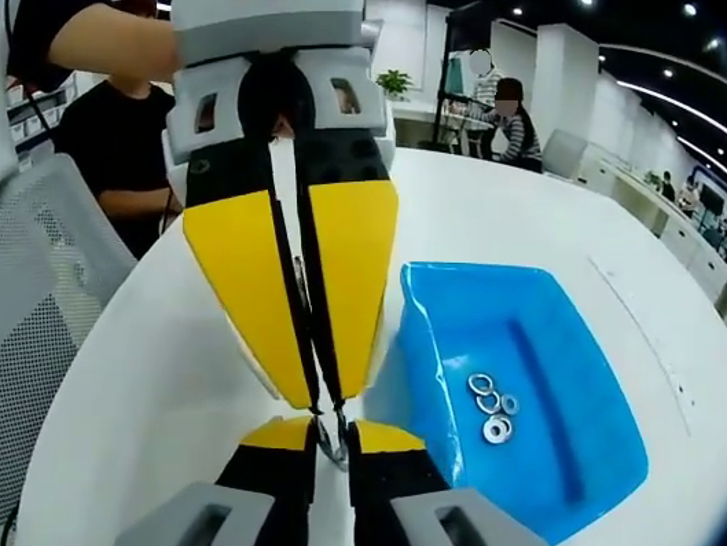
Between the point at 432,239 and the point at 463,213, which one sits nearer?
the point at 432,239

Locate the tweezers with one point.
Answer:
[331,446]

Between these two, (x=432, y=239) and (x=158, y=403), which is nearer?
(x=158, y=403)

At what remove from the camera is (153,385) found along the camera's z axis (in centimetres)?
14.2

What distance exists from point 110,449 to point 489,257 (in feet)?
1.221

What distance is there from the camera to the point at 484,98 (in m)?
1.613

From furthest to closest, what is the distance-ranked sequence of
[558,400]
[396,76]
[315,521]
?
[396,76], [558,400], [315,521]

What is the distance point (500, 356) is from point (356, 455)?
5.96 inches

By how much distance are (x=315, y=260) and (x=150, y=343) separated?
19.0 cm

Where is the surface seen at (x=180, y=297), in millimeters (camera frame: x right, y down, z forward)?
(-154, 19, 210)

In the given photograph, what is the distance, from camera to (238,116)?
73mm

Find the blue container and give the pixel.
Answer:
(582,482)

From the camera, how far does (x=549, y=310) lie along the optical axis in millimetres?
183

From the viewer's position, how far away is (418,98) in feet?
12.468

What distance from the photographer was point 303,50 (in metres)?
0.093

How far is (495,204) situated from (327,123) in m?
0.428

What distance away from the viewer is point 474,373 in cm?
17.7

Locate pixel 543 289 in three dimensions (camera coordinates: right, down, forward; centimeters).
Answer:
(13.6, 1.0, 18.9)

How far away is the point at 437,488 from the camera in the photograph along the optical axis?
0.059 meters
